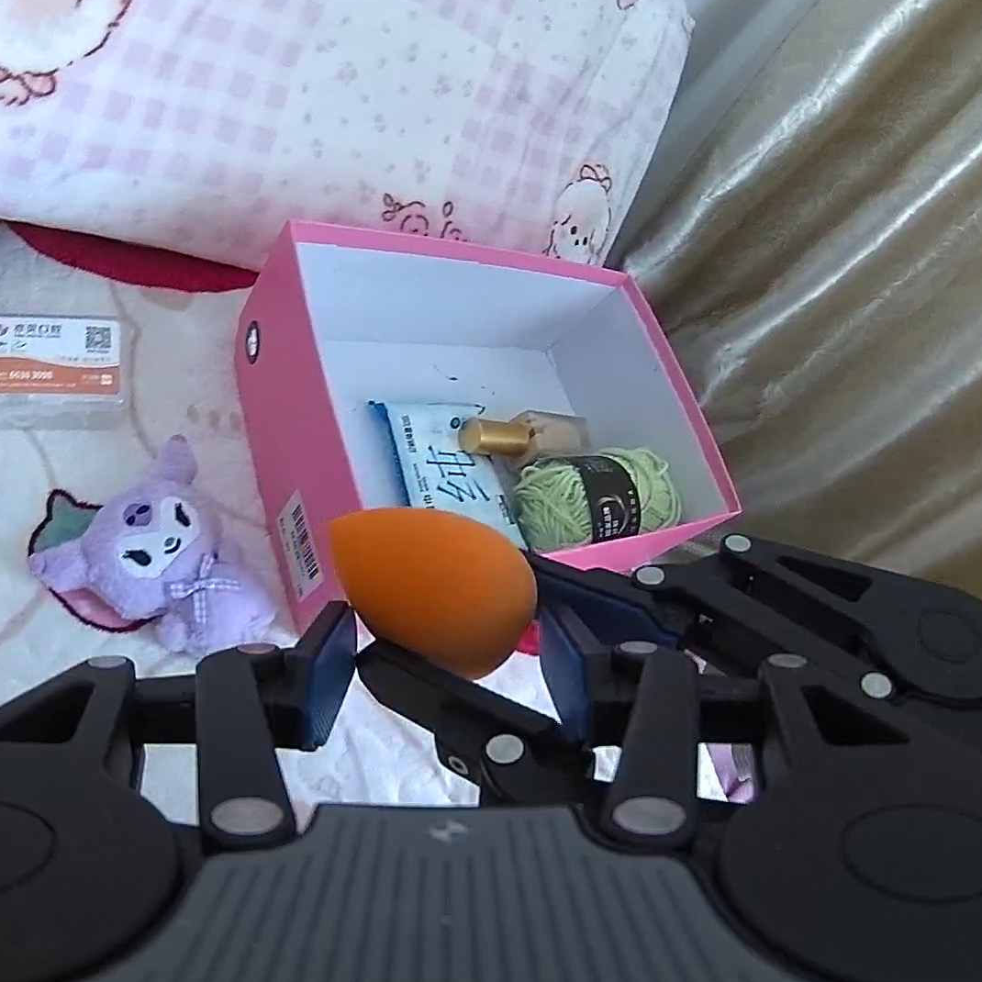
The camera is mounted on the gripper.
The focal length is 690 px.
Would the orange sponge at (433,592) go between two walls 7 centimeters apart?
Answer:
Yes.
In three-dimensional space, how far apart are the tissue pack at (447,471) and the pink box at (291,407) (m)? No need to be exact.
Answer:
About 0.13 meters.
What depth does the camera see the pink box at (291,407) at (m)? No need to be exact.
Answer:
About 0.34 meters.
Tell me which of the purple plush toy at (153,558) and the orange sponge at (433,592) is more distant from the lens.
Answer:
The purple plush toy.
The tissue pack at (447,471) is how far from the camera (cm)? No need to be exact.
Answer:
About 44 centimeters.
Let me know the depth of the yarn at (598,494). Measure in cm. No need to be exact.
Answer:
About 43 centimeters.
